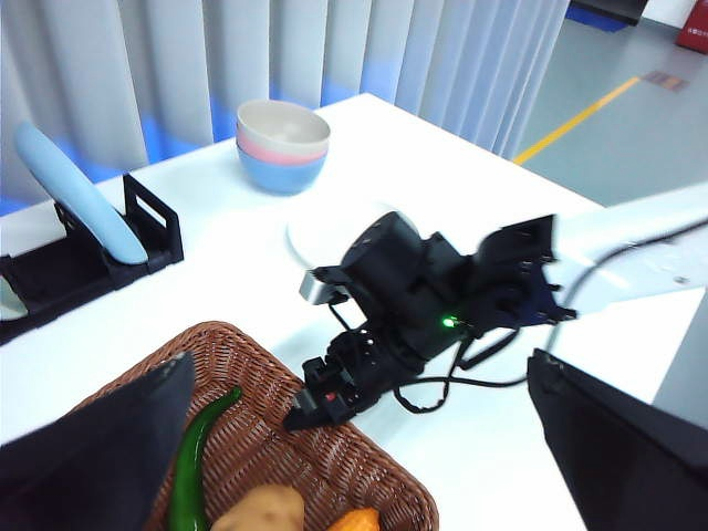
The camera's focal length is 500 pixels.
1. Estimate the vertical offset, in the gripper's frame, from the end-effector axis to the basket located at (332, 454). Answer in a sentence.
The up/down move of the end effector in its own frame that lines it up with the basket located at (332, 454) is 0.258 meters down.
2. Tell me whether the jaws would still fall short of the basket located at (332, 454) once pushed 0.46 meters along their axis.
no
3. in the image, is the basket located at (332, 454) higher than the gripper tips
No.
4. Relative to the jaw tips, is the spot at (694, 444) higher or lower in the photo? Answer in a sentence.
The spot at (694, 444) is lower in the photo.
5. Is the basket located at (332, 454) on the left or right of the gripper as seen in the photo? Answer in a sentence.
Compared with the jaws, the basket located at (332, 454) is off to the left.
